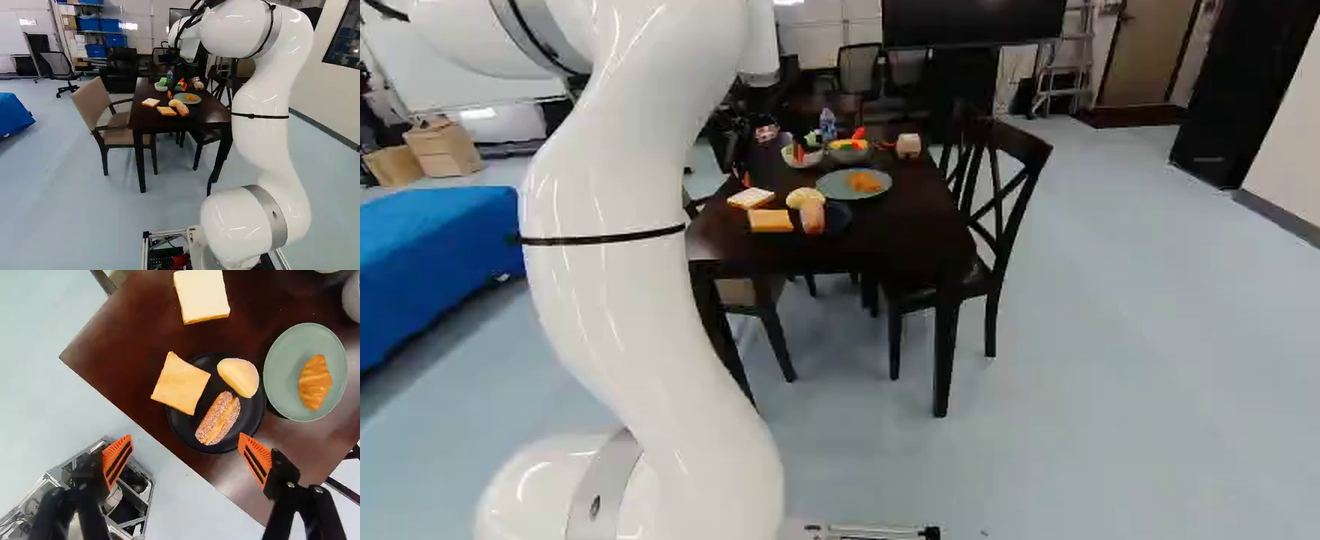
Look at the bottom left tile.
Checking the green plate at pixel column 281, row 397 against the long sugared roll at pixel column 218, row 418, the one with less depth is the long sugared roll.
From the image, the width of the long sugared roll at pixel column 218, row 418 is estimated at 0.064 m.
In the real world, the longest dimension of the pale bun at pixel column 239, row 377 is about 0.102 m.
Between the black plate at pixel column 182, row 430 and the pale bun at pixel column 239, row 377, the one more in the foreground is the pale bun.
